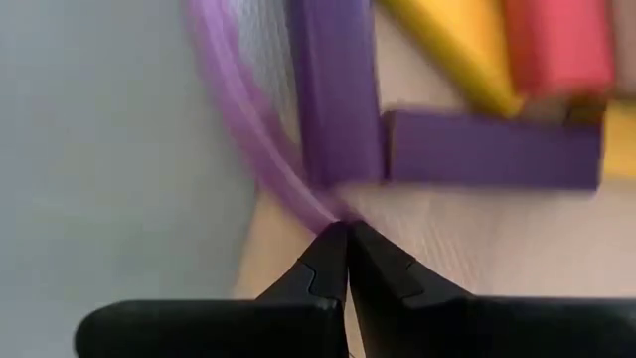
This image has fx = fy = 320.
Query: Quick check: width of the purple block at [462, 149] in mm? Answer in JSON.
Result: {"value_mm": 21}
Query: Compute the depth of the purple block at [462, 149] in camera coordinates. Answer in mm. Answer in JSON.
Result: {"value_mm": 105}
